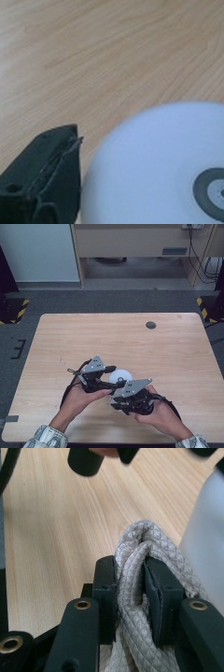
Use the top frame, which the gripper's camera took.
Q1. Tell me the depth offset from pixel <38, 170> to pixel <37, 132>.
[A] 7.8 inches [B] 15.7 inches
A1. [A]

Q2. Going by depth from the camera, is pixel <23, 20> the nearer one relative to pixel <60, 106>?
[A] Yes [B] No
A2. [B]

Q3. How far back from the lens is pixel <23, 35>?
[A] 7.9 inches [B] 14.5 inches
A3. [B]

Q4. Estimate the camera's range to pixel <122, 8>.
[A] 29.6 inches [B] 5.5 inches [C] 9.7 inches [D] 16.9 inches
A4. [D]

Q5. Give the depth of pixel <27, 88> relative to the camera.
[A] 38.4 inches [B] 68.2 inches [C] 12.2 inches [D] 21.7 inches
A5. [C]

